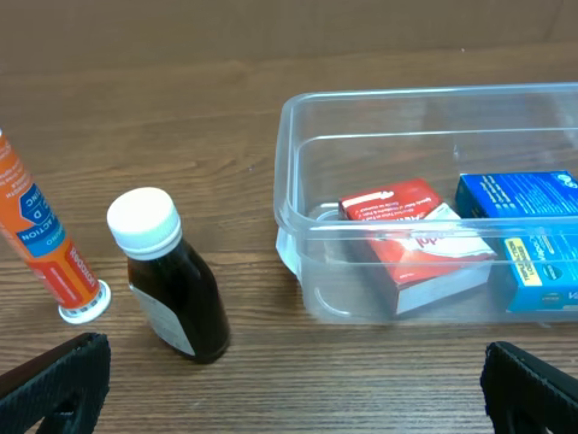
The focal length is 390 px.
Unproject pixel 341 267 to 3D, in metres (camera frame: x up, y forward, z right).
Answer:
(-0.027, 0.209, 0.028)

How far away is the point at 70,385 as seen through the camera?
0.081 meters

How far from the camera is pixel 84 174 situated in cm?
39.0

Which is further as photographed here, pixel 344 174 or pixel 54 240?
pixel 344 174

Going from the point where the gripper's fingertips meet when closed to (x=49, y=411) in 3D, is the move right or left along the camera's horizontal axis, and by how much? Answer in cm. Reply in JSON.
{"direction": "left", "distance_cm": 4.7}

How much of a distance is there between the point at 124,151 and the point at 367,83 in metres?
0.302

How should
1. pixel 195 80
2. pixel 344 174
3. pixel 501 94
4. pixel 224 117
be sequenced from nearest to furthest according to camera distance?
pixel 501 94 < pixel 344 174 < pixel 224 117 < pixel 195 80

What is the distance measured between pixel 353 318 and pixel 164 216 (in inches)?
5.50

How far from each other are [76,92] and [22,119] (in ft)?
0.260

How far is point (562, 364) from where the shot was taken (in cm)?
22.4

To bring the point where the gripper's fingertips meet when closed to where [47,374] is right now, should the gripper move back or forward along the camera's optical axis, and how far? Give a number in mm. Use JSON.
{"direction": "back", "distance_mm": 22}

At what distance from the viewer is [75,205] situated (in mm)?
356

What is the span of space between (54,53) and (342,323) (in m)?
0.579

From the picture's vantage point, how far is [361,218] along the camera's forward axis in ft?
0.873

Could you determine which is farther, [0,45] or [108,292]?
[0,45]

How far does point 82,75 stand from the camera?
22.43 inches

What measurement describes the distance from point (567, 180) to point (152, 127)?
406 millimetres

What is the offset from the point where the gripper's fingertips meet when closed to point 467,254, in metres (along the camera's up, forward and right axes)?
(0.015, 0.103, 0.091)

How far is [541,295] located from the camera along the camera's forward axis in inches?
8.63

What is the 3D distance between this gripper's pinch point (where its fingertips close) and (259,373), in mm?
150

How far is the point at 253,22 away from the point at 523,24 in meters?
0.373

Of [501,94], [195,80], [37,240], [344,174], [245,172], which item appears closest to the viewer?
[37,240]

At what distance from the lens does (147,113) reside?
47.1cm

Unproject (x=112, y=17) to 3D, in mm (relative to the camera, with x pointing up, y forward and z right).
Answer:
(273, 536, -241)

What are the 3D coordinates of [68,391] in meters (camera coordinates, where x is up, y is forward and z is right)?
(-0.036, 0.080, -0.045)

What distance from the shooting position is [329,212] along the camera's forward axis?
32.2 centimetres

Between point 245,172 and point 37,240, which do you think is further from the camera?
point 245,172
